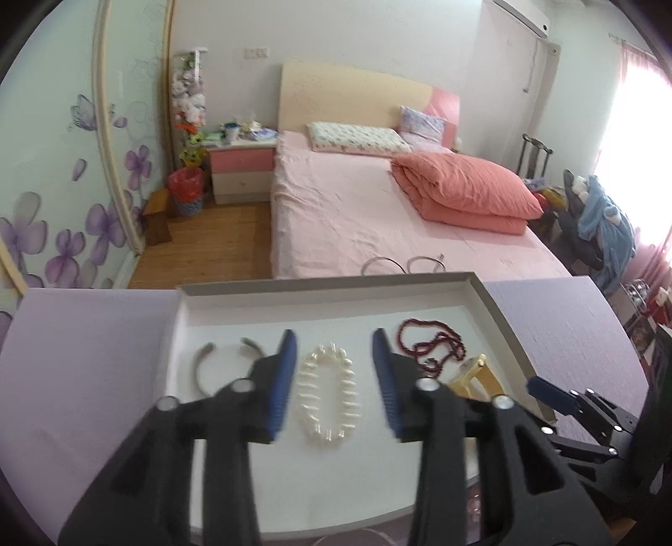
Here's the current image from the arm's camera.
Input: Seen from the camera, which is farther off, the spot at [492, 224] or the spot at [437, 266]?
Output: Looks like the spot at [492, 224].
Input: Quick one: depth of the spot at [211, 140]? Use cm.
Output: About 145.2 centimetres from the camera.
Input: Looking at this photo, what's the depth of the spot at [384, 421]? Use cm.
Output: The depth is 17.9 centimetres.
Input: I want the one farther from the camera, the spot at [370, 249] or the spot at [410, 63].
Output: The spot at [410, 63], I'd say.
